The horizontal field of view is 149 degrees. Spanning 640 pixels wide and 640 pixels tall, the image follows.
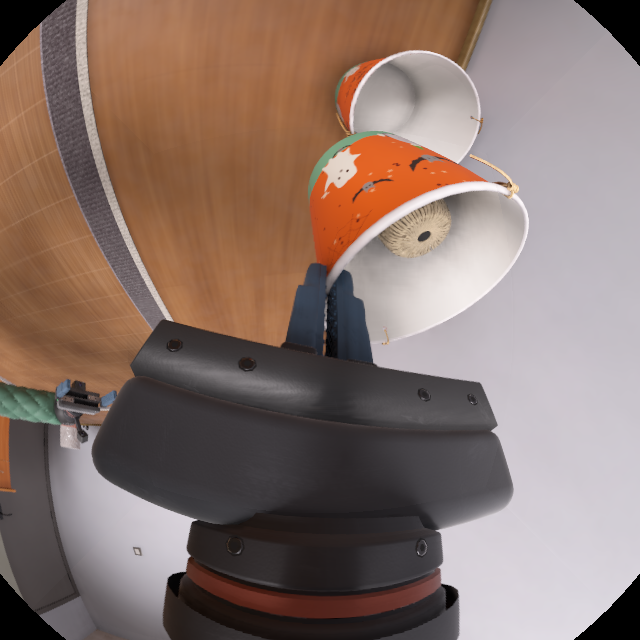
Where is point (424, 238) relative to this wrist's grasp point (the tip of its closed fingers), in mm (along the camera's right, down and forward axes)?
(92, -51, 54)

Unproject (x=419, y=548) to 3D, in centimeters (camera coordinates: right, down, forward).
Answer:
(1.7, 4.0, 2.7)

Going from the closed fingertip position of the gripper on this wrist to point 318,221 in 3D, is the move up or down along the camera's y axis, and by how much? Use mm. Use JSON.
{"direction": "up", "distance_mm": 47}

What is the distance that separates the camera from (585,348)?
15.6cm

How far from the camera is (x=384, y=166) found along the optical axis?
125mm

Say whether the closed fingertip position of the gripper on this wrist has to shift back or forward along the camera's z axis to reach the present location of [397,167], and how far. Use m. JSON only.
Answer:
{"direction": "back", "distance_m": 0.032}

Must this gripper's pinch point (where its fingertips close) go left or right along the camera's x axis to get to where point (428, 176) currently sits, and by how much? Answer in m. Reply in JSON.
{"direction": "right", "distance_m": 0.052}

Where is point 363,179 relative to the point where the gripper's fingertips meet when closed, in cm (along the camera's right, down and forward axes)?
(2.2, -6.0, -2.0)

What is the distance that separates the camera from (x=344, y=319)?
4.20 inches

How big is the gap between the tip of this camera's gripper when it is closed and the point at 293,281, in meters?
0.476

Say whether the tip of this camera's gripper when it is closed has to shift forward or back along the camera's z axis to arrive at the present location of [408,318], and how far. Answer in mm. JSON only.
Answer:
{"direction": "forward", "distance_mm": 99}

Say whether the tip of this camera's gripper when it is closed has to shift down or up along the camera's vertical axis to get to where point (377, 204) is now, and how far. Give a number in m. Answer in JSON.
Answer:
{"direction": "up", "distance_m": 0.034}

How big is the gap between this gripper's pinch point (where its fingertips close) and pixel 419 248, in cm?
11.9

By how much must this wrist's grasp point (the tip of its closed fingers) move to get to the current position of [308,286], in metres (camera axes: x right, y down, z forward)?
(-0.010, 0.008, -0.032)

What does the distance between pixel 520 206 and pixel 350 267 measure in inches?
7.11

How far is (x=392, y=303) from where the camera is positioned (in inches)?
10.07

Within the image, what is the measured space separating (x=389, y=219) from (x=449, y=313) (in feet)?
0.574

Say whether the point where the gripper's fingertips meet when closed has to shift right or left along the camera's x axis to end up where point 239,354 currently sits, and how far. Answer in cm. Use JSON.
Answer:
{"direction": "left", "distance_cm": 2.5}

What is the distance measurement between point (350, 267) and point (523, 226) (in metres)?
0.177

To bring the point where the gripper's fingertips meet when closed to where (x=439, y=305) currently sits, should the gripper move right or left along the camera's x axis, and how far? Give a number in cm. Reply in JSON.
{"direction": "right", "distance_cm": 12.3}
